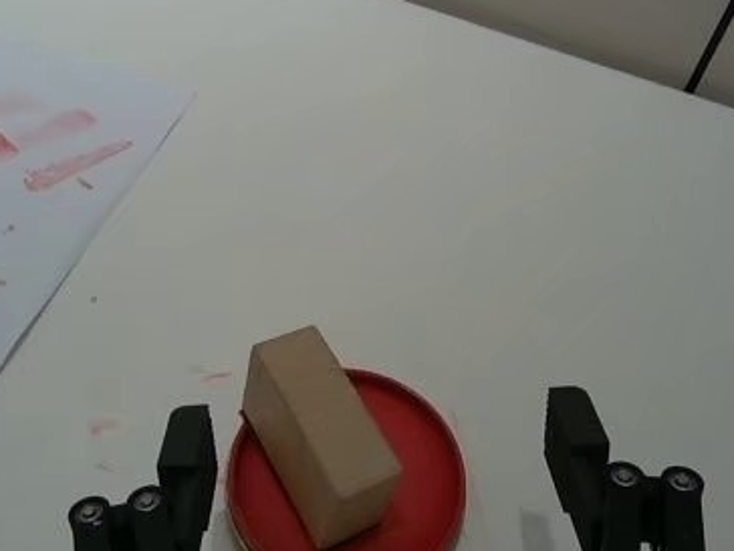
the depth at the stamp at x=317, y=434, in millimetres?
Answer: 196 mm
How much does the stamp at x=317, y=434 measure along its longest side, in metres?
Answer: 0.055 m
